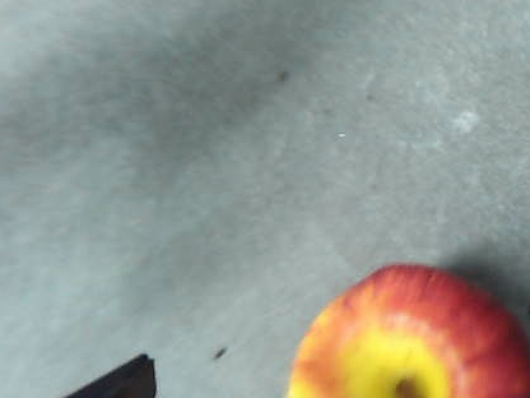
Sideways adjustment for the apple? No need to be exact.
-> right by 16 mm
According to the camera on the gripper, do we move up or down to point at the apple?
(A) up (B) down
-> B
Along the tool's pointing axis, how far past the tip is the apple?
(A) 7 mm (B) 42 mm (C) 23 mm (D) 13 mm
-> C
